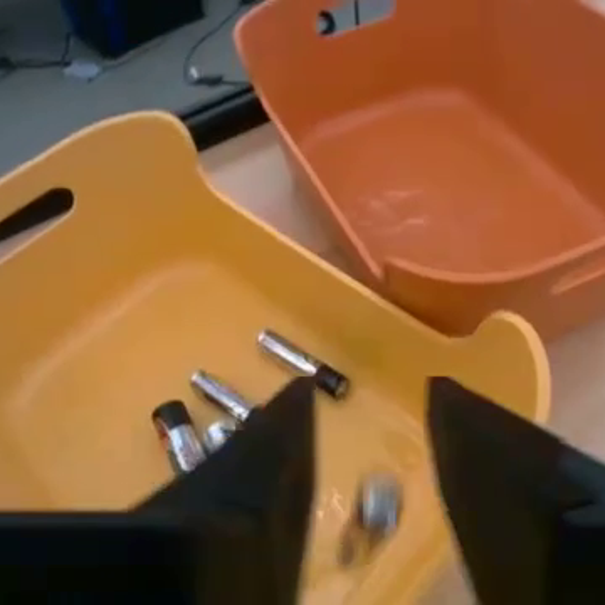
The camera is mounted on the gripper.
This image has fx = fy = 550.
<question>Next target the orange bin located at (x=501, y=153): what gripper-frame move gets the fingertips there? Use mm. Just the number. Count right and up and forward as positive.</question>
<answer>[89, 33, 215]</answer>
